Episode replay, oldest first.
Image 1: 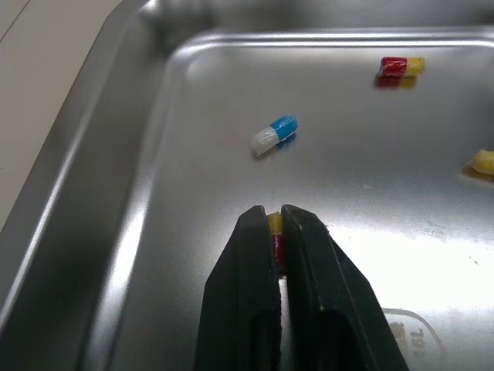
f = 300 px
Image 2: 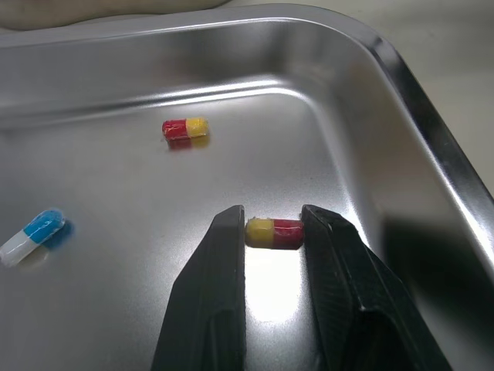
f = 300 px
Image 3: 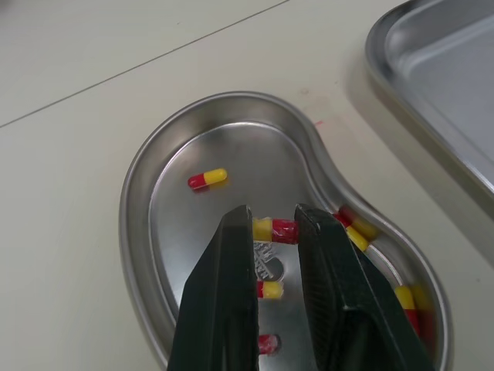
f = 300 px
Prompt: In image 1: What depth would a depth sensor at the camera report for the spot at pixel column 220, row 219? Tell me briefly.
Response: About 109 millimetres from the camera.

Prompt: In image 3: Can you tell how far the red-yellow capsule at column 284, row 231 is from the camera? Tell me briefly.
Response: Around 97 millimetres.

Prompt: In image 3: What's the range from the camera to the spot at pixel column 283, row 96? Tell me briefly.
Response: About 204 millimetres from the camera.

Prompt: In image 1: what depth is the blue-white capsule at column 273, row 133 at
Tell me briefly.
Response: Its depth is about 116 millimetres.

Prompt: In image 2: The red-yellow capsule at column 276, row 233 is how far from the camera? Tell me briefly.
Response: The depth is 99 millimetres.

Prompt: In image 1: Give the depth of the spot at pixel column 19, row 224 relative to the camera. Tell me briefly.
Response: Roughly 83 millimetres from the viewpoint.

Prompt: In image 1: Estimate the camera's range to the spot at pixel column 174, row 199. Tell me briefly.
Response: Roughly 114 millimetres from the viewpoint.

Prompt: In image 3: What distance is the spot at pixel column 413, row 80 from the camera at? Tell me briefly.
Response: Maybe 194 millimetres.

